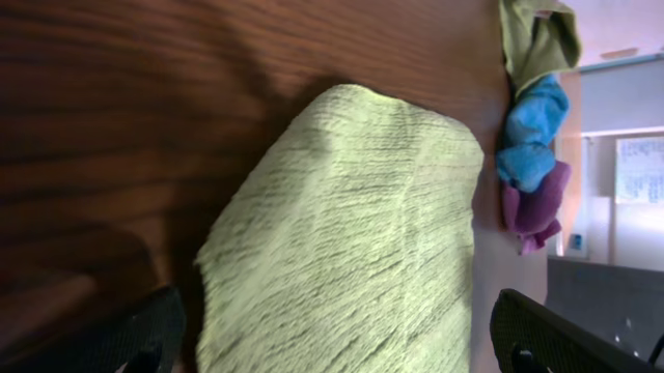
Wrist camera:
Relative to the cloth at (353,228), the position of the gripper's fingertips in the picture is lower.
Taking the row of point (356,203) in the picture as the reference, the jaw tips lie below it.
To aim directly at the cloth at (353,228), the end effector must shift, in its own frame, down.
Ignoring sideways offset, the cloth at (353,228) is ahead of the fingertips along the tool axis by 7.7 centimetres.
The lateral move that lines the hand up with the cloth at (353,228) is 1.0 centimetres to the right.
